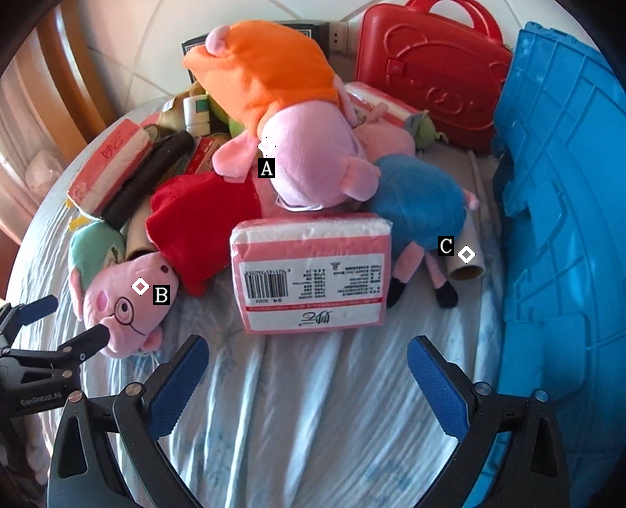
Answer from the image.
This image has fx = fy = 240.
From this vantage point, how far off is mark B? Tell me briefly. That's 170 mm.
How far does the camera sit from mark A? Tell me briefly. About 151 mm from the camera.
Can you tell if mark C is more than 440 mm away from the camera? Nope
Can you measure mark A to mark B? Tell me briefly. Just about 154 mm.
